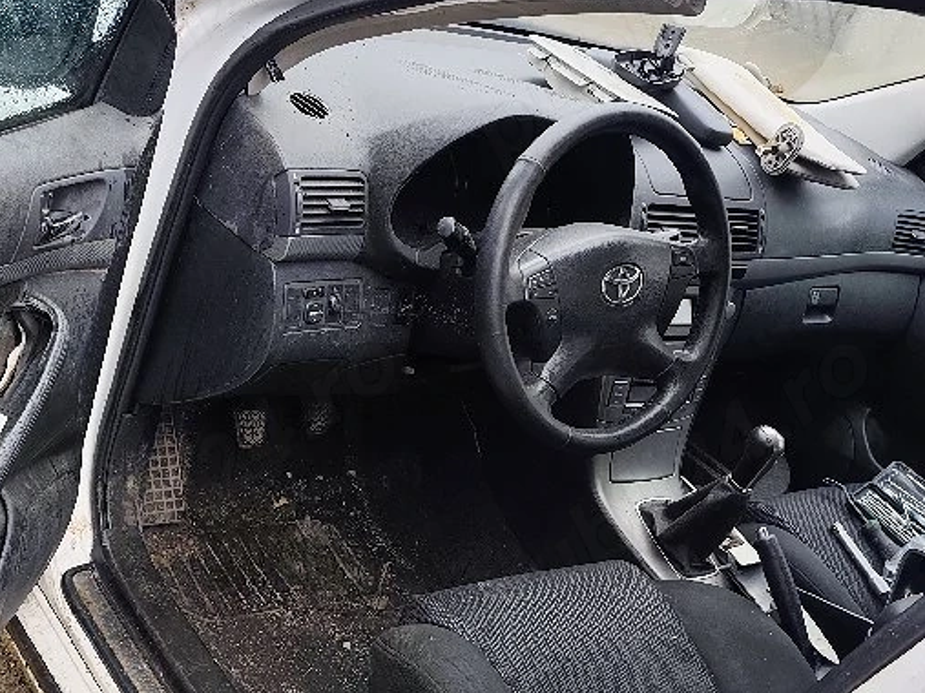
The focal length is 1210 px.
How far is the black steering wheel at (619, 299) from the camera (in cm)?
136.2
